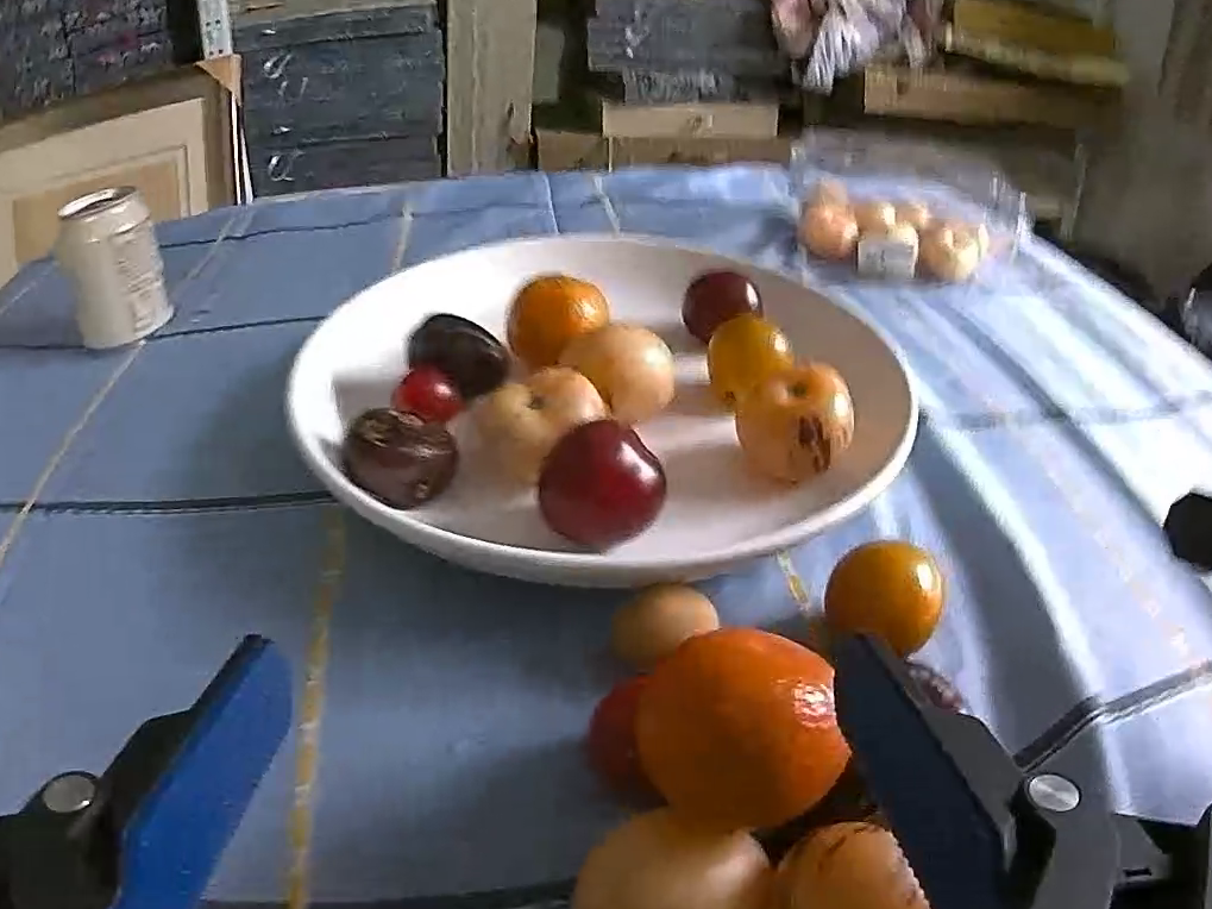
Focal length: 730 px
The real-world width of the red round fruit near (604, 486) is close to 39 mm.
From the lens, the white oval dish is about 250 mm away.
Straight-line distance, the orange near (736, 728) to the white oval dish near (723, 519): 127 mm.
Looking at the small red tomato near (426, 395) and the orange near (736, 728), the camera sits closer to the orange.
